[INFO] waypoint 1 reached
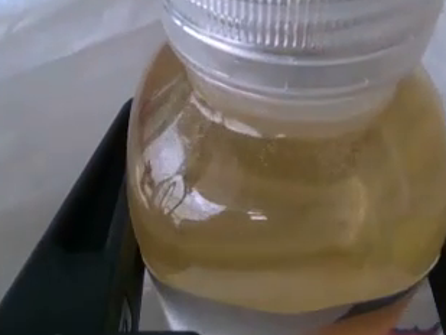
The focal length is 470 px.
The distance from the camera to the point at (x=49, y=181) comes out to 22cm.
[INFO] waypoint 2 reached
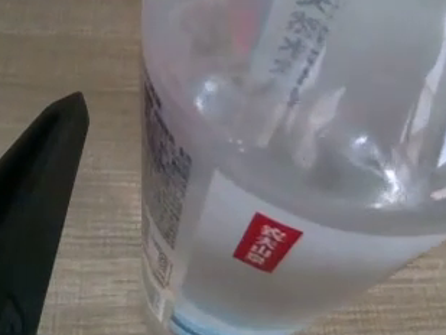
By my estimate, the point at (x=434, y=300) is 20cm from the camera.
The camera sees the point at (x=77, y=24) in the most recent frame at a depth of 24cm.
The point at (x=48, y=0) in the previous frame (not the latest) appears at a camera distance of 18cm.
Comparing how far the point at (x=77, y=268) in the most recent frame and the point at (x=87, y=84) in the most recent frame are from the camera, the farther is the point at (x=87, y=84) in the most recent frame.
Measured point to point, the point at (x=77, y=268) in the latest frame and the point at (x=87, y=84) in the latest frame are 9cm apart.
